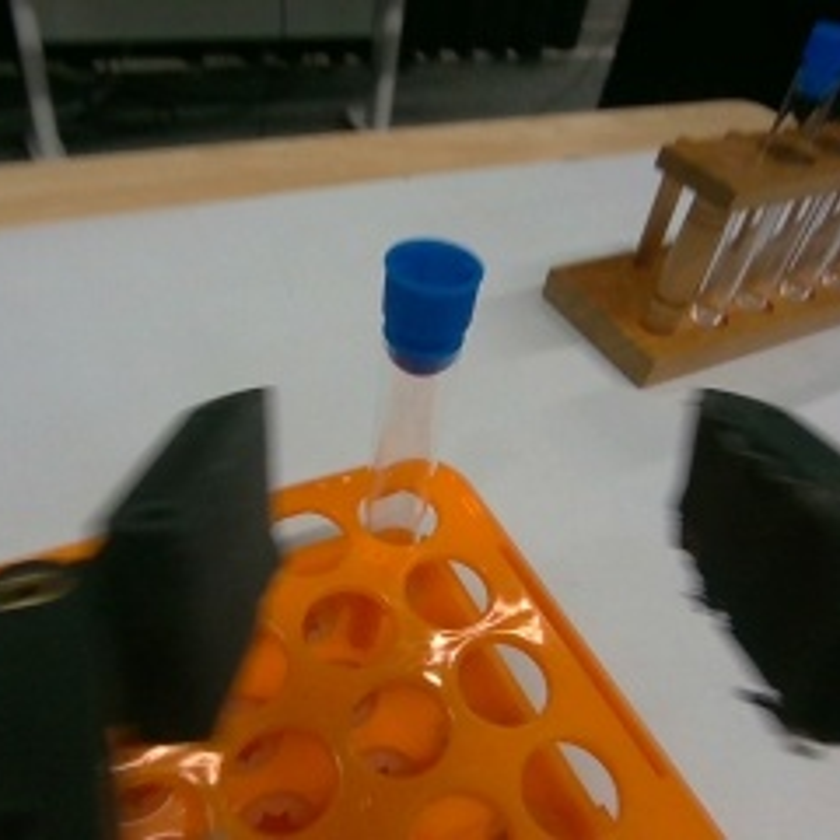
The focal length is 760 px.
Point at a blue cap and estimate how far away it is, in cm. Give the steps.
Location: (432, 271)
Edge pixels: (425, 373), (435, 244)
Apparent size = √((435 − 425)² + (373 − 244)²) = 129 px
Physical size ≈ 2.2 cm
Depth = focal length × physical size ÷ apparent size = 760 × 2.2 ÷ 129 = 13.0 cm
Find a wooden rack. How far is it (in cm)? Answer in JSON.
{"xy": [624, 295], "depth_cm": 32.1}
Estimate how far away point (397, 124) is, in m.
2.01
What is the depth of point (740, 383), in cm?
31.4
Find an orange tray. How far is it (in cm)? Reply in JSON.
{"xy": [428, 722], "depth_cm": 14.2}
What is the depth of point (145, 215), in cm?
34.0
